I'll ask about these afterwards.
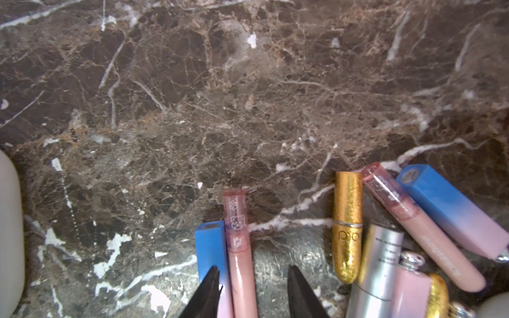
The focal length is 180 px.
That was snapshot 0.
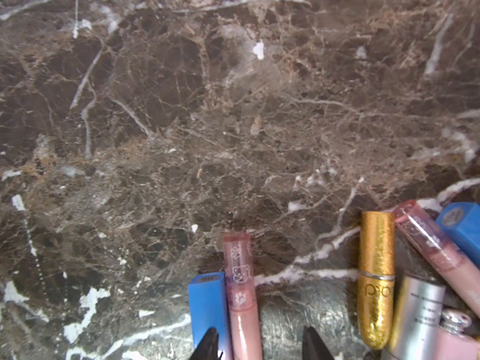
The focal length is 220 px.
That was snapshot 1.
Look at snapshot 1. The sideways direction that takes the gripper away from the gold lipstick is left.
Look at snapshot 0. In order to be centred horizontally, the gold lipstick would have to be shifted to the left.
